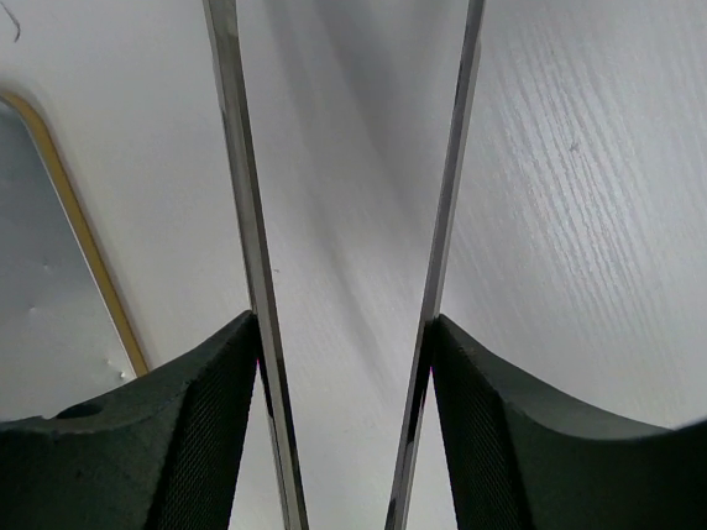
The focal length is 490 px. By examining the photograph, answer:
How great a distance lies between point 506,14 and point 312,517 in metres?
0.262

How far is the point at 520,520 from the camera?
2.85 inches

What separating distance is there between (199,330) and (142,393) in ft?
0.496

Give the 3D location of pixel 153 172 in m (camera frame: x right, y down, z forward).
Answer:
(-0.086, -0.040, 0.208)

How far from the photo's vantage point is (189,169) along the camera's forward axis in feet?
0.672

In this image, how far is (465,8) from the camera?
0.169 m

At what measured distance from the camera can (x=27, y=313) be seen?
24.5cm

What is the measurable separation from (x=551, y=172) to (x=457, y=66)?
0.054 meters

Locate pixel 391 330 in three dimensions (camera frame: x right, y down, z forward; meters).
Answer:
(0.017, 0.030, 0.219)

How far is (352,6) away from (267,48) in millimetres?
35

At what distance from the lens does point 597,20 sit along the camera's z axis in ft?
0.539

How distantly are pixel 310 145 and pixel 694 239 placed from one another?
154 millimetres

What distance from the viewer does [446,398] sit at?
12.8 cm

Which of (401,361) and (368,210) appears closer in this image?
(368,210)

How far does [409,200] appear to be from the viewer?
19.7 centimetres

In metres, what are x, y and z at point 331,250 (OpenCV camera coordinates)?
(-0.009, -0.006, 0.209)

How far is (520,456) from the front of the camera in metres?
0.072

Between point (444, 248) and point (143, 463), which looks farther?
point (444, 248)

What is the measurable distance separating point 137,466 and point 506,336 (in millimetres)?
175

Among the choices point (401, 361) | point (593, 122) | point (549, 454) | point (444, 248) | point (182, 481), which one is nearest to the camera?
point (549, 454)

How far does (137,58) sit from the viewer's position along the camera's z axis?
0.625ft

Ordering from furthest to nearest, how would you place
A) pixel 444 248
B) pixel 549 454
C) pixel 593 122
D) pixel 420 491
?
1. pixel 420 491
2. pixel 444 248
3. pixel 593 122
4. pixel 549 454
